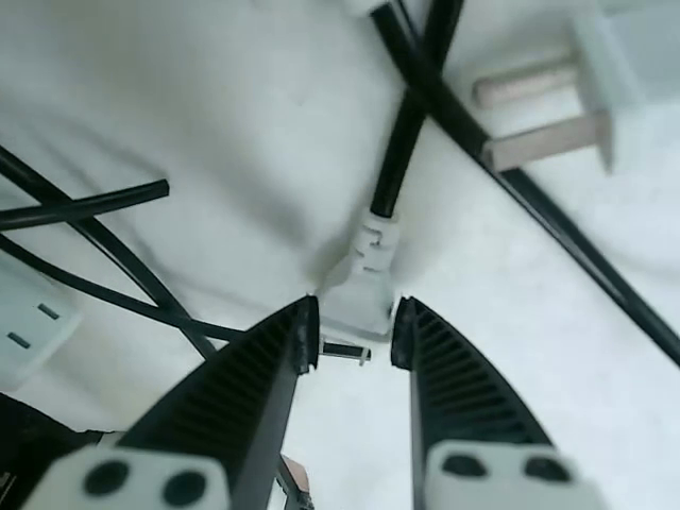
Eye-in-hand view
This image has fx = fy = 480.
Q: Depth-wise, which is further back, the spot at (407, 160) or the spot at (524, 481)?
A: My answer is the spot at (407, 160).
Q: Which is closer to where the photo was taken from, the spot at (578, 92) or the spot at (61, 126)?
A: Should be the spot at (578, 92).
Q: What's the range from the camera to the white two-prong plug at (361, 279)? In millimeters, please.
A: About 123 mm from the camera.
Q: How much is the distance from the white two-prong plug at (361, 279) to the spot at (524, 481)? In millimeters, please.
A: Just about 61 mm.
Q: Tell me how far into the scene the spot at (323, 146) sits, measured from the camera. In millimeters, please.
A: Its depth is about 105 mm.
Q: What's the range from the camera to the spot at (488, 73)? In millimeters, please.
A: 87 mm, roughly.
